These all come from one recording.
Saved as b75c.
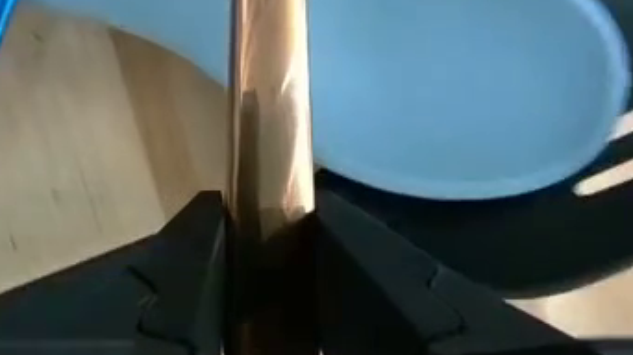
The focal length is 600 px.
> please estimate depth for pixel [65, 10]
The camera is 13.0 cm from pixel [65, 10].
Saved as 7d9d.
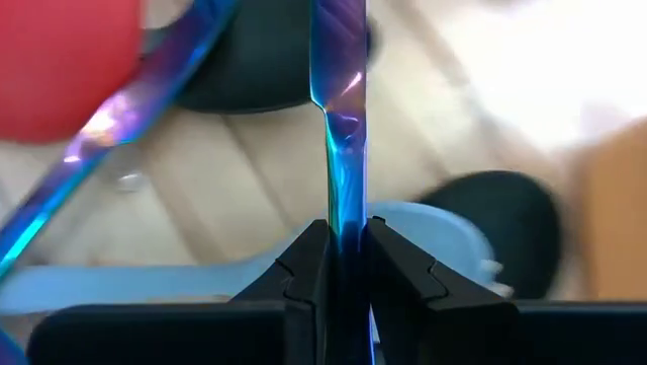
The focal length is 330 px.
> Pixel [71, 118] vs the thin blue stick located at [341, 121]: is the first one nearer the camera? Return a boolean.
False
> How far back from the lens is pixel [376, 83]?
Close to 18.5 cm.
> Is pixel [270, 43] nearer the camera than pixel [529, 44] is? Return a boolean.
True
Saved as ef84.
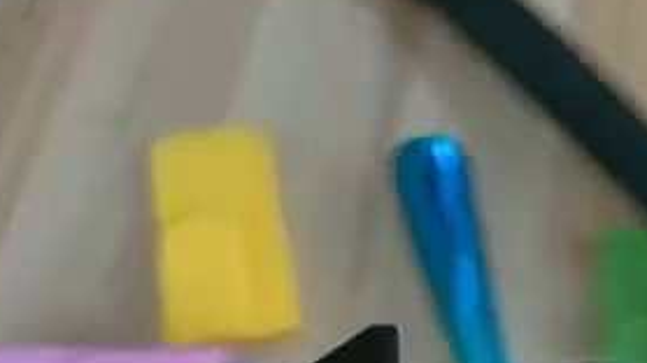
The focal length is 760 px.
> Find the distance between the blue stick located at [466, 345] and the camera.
18.1 cm.
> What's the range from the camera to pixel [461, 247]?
Roughly 19.2 cm.
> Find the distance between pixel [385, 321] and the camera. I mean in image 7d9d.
That's 8.1 cm.
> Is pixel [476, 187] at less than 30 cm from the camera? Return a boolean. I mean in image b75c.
True
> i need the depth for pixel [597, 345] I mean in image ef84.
Approximately 17.9 cm.
